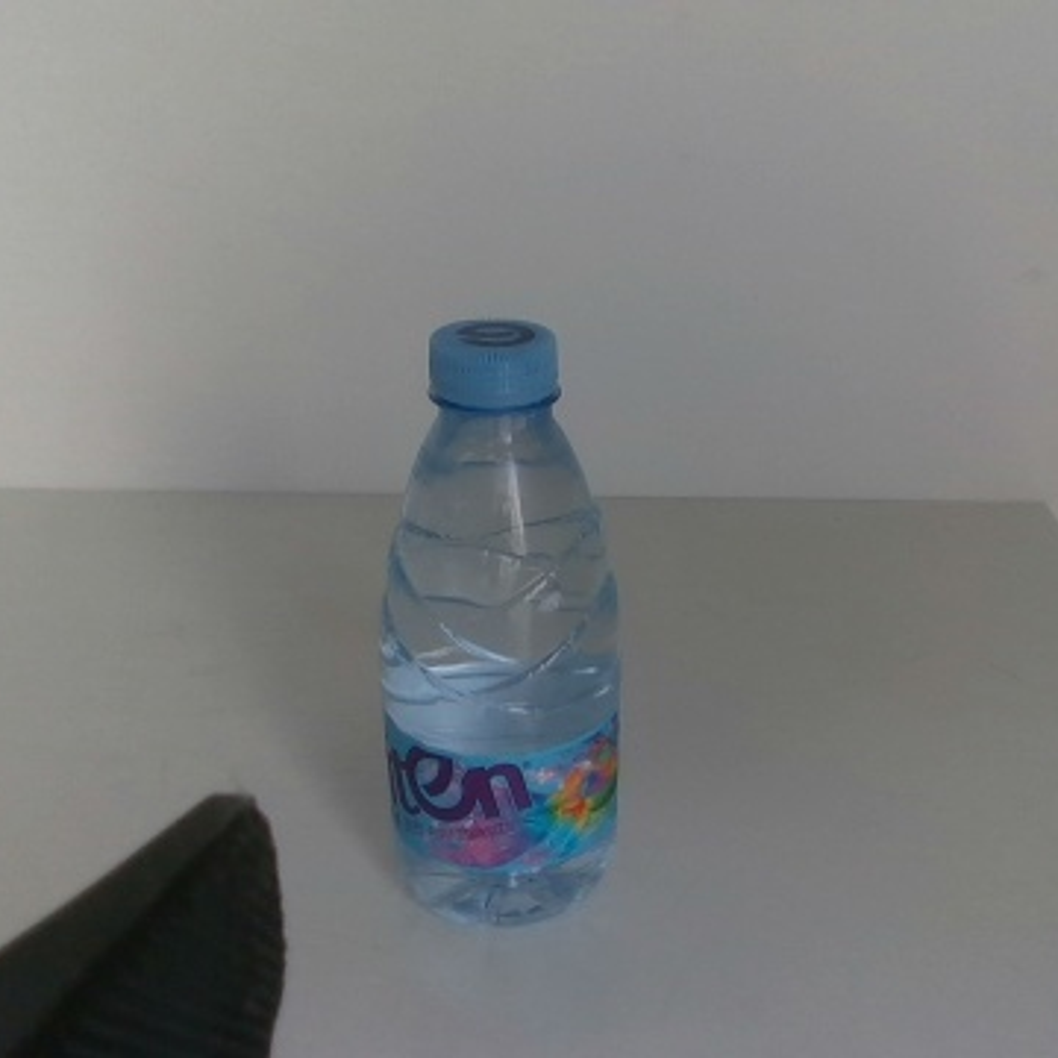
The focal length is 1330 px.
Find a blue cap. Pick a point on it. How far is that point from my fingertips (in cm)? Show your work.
Where the fingertips would meet: pixel (690, 881), depth ≈ 11.9 cm
Blue cap: pixel (489, 354), depth ≈ 32.0 cm
Forward = object depth - fingertip depth = 32.0 - 11.9 = 20.1 cm
Right of the fingertips ≈ -3.7 cm
Down from the fingertips ≈ -7.3 cm
Straight-line distance = √(forward² + right² + down²) = √(20.1² + (-3.7)² + (-7.3)²) = 21.7 cm
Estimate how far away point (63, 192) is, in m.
0.600
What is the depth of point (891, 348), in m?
0.631
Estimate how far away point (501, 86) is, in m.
0.578
